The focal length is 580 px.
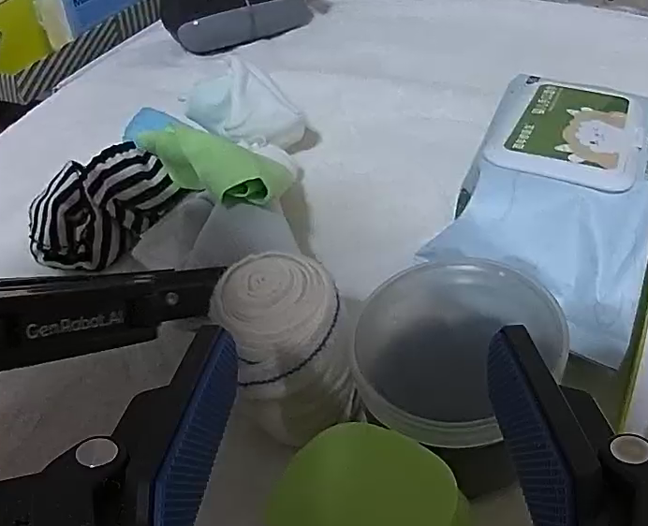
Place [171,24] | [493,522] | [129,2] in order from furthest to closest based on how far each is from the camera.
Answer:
1. [129,2]
2. [171,24]
3. [493,522]

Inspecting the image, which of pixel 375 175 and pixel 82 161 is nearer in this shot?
pixel 375 175

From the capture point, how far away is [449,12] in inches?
19.37

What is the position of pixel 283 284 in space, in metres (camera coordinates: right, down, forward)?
(-0.012, 0.007, 0.177)

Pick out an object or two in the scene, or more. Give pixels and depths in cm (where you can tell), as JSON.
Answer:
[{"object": "green lidded container", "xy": [366, 521], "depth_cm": 13.8}, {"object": "clear bowl", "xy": [455, 353]}]

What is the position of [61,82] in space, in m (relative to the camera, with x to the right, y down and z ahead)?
(-0.290, -0.189, 0.563)

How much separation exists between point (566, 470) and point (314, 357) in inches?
4.21

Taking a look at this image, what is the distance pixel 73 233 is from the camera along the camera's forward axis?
305mm

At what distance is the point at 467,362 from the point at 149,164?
8.29 inches

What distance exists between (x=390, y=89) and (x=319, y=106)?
53mm

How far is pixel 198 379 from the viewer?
10.2 centimetres

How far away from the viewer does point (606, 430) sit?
8.3 cm

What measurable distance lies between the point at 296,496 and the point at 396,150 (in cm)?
24.9

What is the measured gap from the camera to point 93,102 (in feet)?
1.570

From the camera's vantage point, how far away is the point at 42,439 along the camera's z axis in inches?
9.31

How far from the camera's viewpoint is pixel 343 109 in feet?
1.299

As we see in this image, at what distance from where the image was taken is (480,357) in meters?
0.172

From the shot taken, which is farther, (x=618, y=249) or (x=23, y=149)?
(x=23, y=149)
